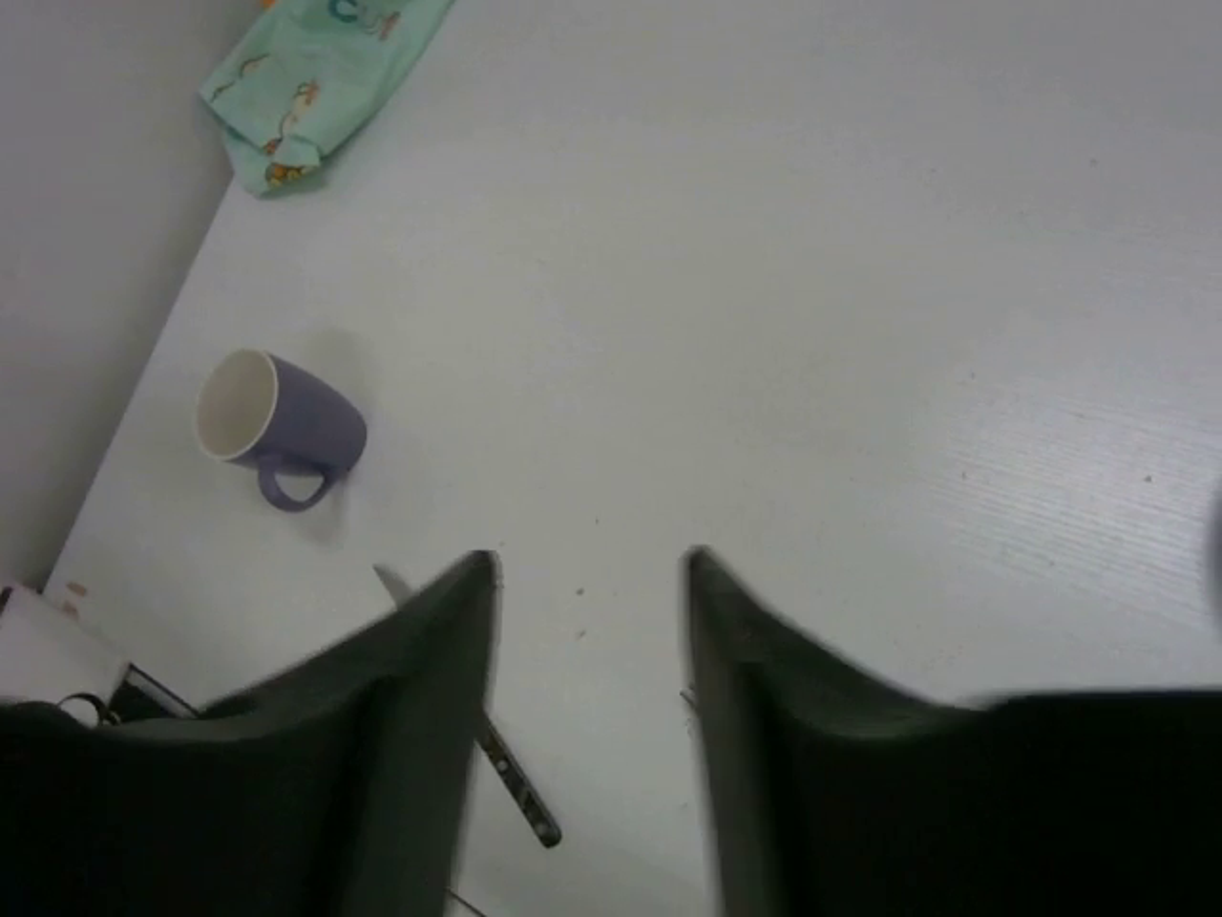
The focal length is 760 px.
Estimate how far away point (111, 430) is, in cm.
75.0
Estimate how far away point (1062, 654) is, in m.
0.377
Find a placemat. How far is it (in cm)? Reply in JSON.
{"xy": [317, 67], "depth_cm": 70.1}
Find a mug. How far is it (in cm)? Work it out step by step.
Position in the image: (275, 425)
Endpoints: (212, 375), (342, 478)
Apparent span = √((342 - 212)² + (478 - 375)²) = 166 px
Physical span ≈ 11.7 cm
Distance from the camera = focal length × physical span / apparent span = 760 × 11.7 / 166 = 53.6 cm
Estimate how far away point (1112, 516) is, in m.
0.383
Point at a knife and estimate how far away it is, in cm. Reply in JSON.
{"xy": [514, 774], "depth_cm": 47.4}
